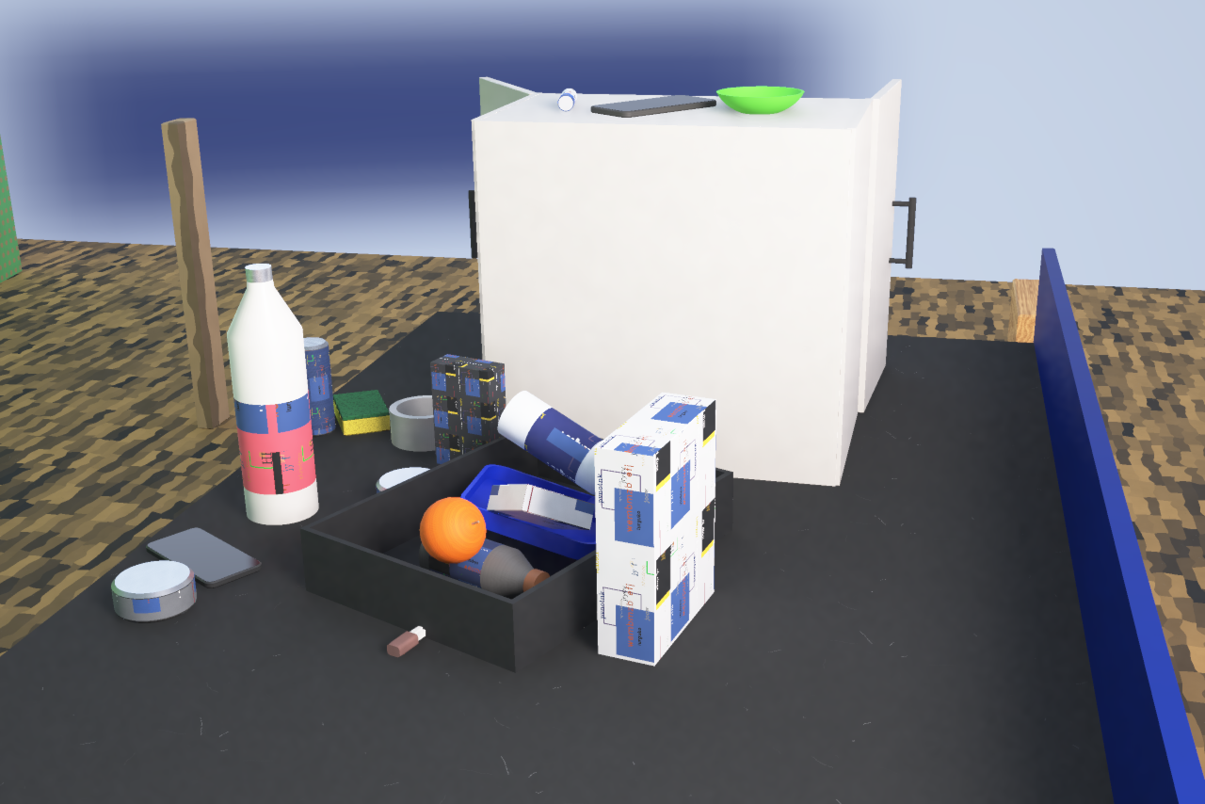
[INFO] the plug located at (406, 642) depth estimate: 1.38 metres
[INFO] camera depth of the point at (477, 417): 1.74 metres
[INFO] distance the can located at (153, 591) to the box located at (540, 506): 0.41 metres
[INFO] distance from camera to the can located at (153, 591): 1.45 metres
